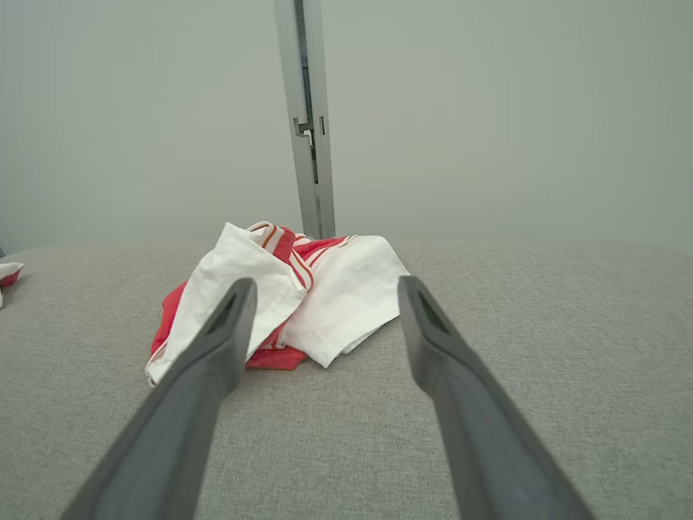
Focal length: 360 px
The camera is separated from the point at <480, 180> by 72 cm.
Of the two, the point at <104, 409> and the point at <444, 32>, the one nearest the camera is the point at <104, 409>.
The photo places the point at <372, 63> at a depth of 64 cm.
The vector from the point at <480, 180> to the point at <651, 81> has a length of 30 cm.
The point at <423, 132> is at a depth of 69 cm.
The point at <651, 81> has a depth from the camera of 62 cm.
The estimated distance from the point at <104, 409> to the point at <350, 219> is 61 cm.
